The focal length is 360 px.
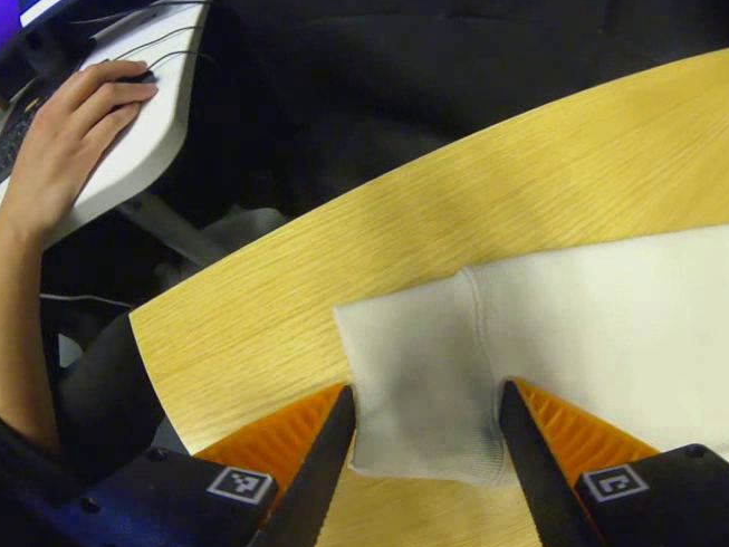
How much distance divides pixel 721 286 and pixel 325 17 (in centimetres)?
72.5

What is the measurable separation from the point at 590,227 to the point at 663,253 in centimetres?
4.9

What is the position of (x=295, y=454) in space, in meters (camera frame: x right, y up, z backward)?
(-0.024, -0.064, -0.097)

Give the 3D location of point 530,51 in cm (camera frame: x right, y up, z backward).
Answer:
(29.5, 48.0, -49.9)

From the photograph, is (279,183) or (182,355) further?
(279,183)

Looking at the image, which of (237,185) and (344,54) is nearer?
(344,54)

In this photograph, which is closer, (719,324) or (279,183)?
(719,324)

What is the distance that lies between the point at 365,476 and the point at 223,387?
0.267 feet

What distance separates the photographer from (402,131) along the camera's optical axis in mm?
778

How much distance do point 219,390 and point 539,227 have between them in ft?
0.606

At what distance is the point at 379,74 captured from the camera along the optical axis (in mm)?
629

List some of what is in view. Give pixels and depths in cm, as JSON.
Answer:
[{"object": "ribbed cuff", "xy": [420, 406], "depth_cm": 14.5}, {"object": "worktop", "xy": [571, 172], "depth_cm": 16.7}]

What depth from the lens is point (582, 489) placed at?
0.199 ft

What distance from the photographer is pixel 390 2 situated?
1.493 feet

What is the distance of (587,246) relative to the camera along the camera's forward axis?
0.500 ft

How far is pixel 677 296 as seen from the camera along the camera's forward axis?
0.135m

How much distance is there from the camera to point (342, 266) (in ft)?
0.557

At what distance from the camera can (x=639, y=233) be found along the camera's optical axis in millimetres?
150
